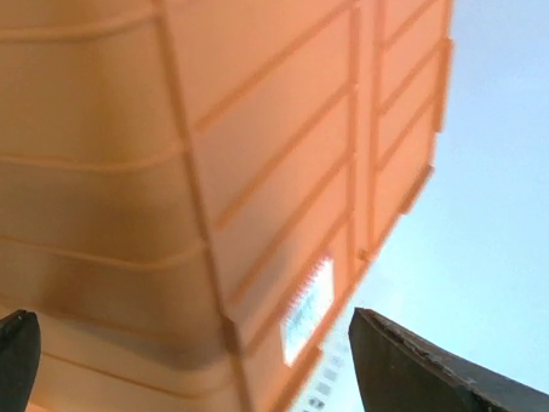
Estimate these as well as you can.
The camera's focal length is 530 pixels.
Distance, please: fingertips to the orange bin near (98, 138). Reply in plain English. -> The gap from the gripper tips to the orange bin is around 6.7 centimeters.
